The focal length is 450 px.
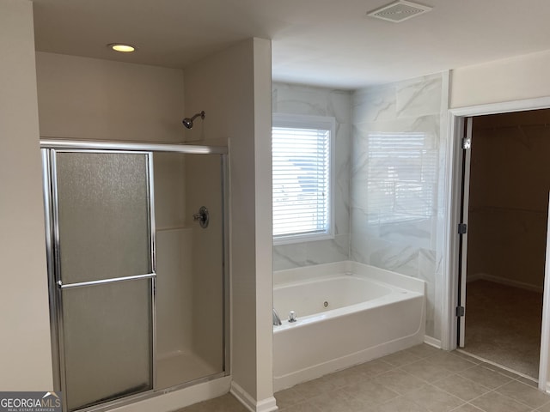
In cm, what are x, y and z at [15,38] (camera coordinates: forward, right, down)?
(202, -116, -75)

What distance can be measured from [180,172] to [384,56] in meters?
1.76

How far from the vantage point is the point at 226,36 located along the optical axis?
2.60m

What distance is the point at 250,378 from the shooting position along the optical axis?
290 cm

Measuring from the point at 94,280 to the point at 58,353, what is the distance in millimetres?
423

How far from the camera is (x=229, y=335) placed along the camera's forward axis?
310cm

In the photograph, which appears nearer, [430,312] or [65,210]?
[65,210]

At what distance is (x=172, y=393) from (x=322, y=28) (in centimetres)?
238

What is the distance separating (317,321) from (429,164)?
1.63m

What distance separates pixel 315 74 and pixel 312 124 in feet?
2.18

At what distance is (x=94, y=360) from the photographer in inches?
104

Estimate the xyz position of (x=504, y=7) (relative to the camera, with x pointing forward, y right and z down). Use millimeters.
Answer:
(2127, 1076, -935)

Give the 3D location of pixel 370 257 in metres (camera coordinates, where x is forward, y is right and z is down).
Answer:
(4.42, 0.94, 0.51)

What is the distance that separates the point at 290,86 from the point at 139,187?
195 centimetres

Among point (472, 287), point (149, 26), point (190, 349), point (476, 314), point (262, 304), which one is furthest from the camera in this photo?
point (472, 287)

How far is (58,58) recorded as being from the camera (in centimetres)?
305

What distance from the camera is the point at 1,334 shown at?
208cm

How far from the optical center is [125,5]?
6.86ft

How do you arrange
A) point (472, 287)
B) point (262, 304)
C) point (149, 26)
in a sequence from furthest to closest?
point (472, 287), point (262, 304), point (149, 26)

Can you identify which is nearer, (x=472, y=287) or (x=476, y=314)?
(x=476, y=314)

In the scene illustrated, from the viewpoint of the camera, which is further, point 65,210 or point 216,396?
point 216,396

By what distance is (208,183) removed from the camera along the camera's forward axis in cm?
326

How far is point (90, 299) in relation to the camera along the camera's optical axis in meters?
2.58
